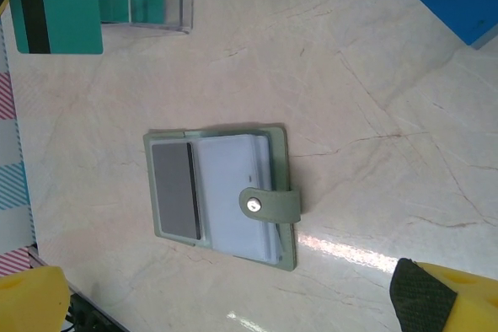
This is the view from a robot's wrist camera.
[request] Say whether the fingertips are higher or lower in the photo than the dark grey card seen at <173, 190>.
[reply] Lower.
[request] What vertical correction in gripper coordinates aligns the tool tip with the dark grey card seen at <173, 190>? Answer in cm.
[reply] Down: 8.9 cm.
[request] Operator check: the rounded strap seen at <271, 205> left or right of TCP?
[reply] Right.
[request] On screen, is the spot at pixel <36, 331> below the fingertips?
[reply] Yes.
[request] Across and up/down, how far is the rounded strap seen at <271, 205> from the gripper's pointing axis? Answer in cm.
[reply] Right: 2.7 cm, down: 4.6 cm.
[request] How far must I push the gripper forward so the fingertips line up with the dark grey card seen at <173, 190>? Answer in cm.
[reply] Roughly 19.1 cm.
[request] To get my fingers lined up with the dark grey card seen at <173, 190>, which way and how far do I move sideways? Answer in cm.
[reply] Left: 5.1 cm.
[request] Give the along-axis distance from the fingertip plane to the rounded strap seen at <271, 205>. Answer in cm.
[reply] Roughly 10.6 cm.
